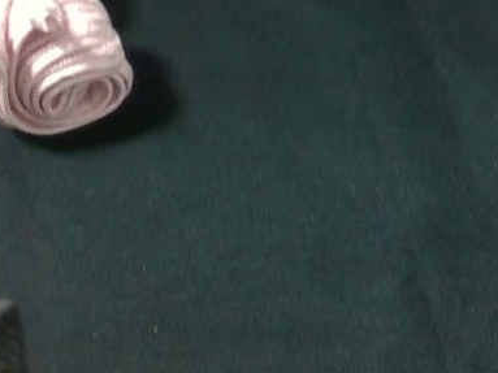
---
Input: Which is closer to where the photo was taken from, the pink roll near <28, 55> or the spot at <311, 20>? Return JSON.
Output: {"result": "pink roll near <28, 55>"}
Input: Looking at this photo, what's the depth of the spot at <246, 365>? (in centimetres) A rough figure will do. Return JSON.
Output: {"result_cm": 41}
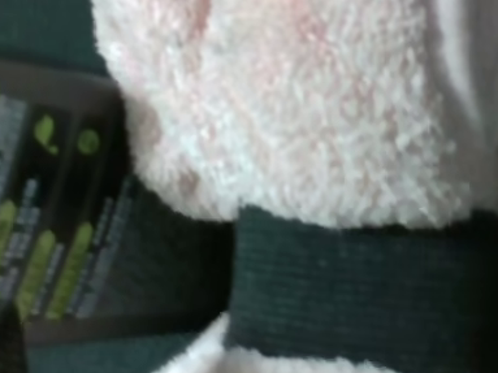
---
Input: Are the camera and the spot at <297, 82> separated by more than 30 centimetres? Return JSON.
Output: {"result": false}
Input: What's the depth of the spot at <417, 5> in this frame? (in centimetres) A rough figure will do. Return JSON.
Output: {"result_cm": 10}
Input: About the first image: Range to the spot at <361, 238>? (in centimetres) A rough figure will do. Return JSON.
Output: {"result_cm": 44}
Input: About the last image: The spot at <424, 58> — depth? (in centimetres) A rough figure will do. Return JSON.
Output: {"result_cm": 11}
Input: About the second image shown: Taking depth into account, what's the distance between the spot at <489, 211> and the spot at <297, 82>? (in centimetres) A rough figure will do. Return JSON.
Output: {"result_cm": 3}
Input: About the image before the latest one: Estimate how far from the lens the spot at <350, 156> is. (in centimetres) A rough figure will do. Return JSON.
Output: {"result_cm": 48}
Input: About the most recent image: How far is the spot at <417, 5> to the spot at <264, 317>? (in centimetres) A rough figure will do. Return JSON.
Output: {"result_cm": 5}
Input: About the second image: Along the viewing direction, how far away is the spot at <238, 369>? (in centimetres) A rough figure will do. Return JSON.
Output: {"result_cm": 12}
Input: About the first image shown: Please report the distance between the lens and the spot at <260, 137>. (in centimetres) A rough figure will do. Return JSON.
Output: {"result_cm": 50}
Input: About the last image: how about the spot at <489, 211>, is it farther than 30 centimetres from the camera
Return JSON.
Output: {"result": false}
